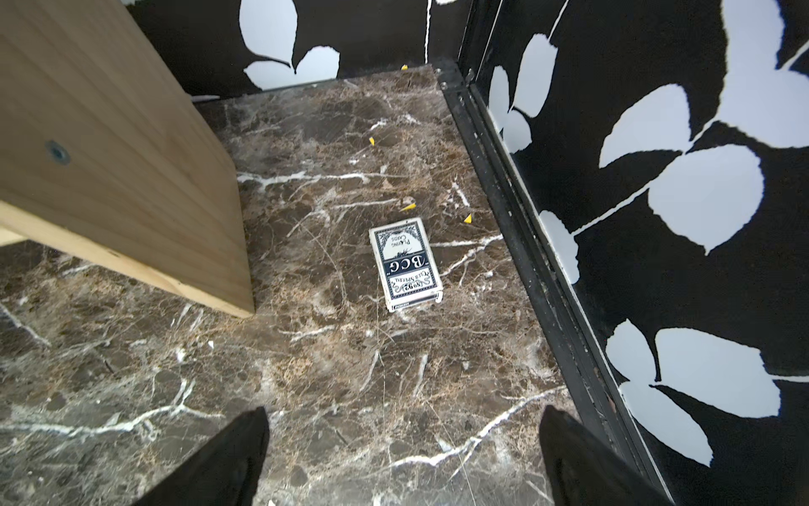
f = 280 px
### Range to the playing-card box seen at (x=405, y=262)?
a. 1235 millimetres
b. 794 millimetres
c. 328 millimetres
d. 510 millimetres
c.

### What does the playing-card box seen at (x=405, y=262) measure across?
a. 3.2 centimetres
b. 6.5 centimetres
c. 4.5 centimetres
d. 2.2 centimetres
b.

